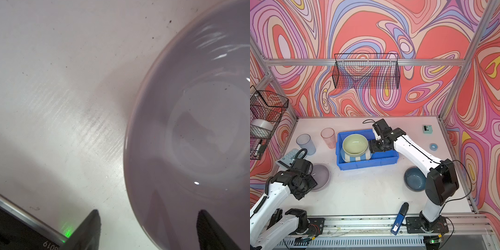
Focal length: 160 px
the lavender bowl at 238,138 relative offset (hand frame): right by 9.1 cm; up by 1.1 cm; forward by 7.3 cm
